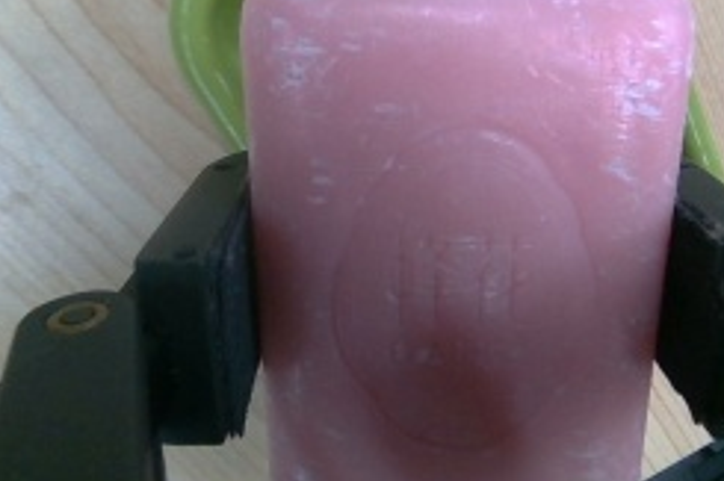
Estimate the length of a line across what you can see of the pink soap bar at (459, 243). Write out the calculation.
Actual size: about 5.2 cm
Edges: (255, 243), (666, 243)
Apparent size = 666 - 255 = 411 px
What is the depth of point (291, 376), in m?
0.08
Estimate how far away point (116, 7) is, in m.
0.14
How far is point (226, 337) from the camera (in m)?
0.07
